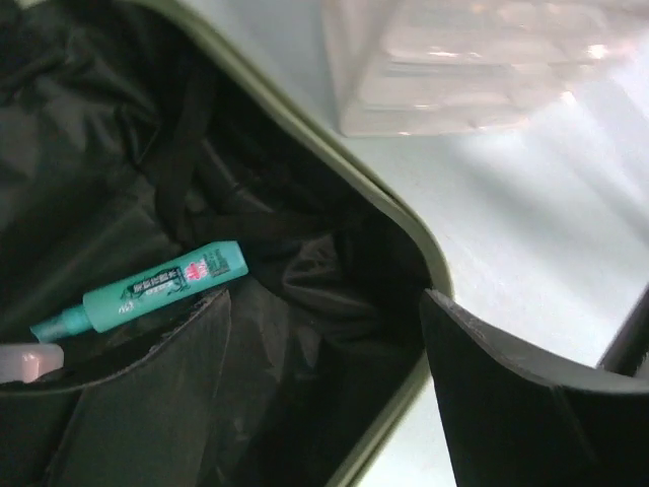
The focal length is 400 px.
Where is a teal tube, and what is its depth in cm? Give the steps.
Location: (152, 289)
Edge pixels: (36, 336), (242, 253)
Size in the image = sqrt((242 - 36)^2 + (336 - 253)^2) = 222 px
Real size: about 16.8 cm
Depth = focal length * real size / size in the image = 400 * 16.8 / 222 = 30.3 cm
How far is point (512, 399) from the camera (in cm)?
7.5
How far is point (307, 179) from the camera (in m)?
0.324
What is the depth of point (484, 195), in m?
0.440
